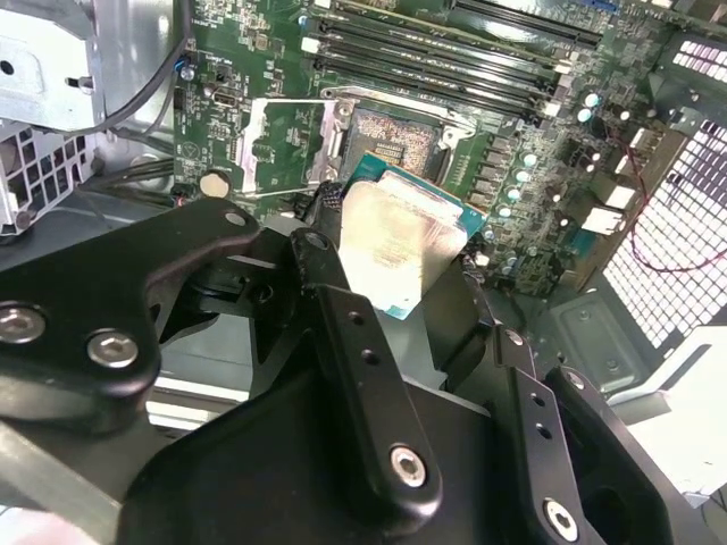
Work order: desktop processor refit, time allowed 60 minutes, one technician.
how far away is the spot at (97,252) from the camera in this shot
~7.7 centimeters
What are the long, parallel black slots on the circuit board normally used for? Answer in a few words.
Holding memory modules
Can you tell how far the spot at (570,45) is from the camera?
~26.1 centimeters
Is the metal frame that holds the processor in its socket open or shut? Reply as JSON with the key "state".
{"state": "open"}
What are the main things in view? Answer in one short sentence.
A black gripper, a processor chip, a green circuit board with memory slots, cables and a metal computer case are in view.
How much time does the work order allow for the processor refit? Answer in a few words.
60 minutes
Is the cpu cover at (285,142) less than 20 centimeters away from where the picture was taken? Answer yes or no.
no
Distance of the spot at (670,153) from the lens?
~26.9 centimeters
